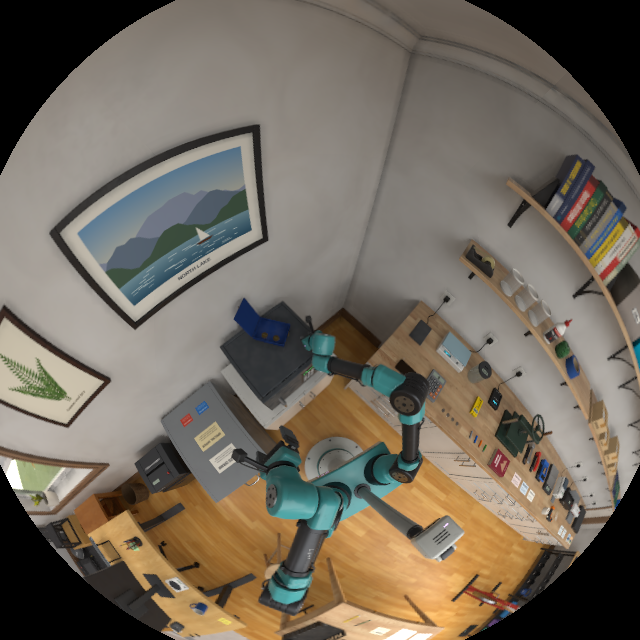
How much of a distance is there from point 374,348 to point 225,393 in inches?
59.17

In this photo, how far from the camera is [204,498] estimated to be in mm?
1228

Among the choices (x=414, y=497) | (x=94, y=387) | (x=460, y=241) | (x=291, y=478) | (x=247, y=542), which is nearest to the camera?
(x=291, y=478)

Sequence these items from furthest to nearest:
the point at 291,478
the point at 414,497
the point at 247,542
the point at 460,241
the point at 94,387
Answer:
1. the point at 414,497
2. the point at 247,542
3. the point at 460,241
4. the point at 94,387
5. the point at 291,478

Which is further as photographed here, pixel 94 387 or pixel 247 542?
pixel 247 542

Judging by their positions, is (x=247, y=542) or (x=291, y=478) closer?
(x=291, y=478)

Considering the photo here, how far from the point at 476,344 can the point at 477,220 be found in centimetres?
83.1

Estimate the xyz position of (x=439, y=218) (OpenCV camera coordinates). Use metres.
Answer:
(0.643, -0.546, 0.922)

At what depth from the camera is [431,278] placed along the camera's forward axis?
1.20 meters

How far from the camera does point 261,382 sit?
901mm

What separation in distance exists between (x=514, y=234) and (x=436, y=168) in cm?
49.8

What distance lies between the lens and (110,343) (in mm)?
486

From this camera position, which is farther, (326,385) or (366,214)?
(326,385)

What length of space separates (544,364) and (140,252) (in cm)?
198.1

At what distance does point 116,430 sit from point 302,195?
1.59 metres

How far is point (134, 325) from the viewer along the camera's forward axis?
53.0cm

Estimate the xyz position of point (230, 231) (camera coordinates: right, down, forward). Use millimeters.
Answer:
(-305, -301, 633)

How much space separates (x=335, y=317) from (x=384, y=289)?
741mm

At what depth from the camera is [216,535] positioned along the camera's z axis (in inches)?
40.66

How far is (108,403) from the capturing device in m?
0.58

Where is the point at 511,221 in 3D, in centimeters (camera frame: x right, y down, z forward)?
(87.7, -45.1, 60.9)

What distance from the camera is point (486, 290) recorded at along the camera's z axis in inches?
36.60

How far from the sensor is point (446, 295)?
1165 millimetres
